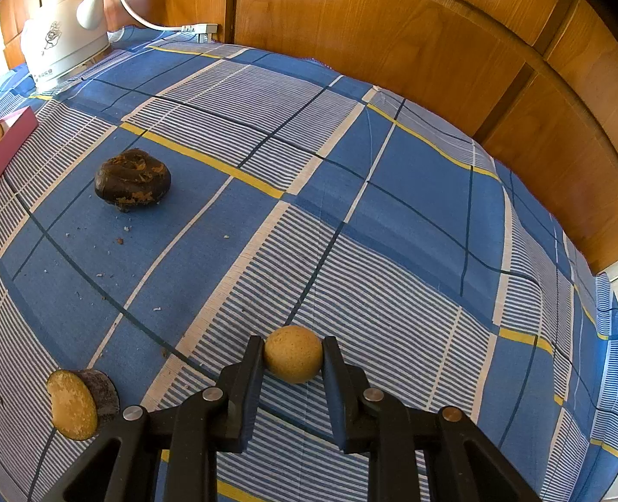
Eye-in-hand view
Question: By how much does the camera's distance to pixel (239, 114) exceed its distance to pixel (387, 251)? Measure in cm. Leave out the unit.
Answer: 3.5

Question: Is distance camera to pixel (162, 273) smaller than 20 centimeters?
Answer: Yes.

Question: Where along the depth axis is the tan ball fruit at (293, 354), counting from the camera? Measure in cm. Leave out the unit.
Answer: 10.3

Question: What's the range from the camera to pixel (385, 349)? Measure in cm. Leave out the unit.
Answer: 13.1

